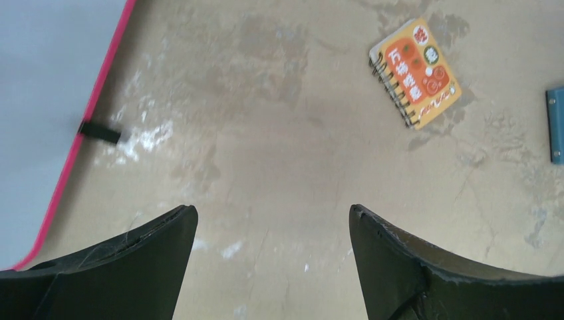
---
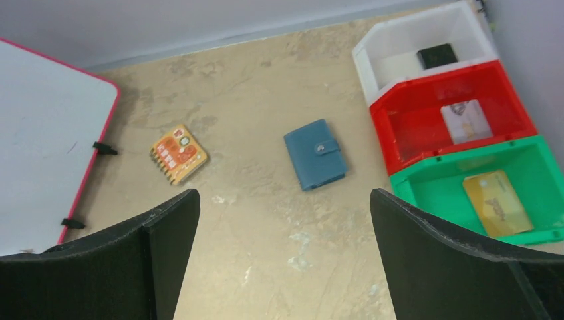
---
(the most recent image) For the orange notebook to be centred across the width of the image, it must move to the right.
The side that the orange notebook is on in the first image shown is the right.
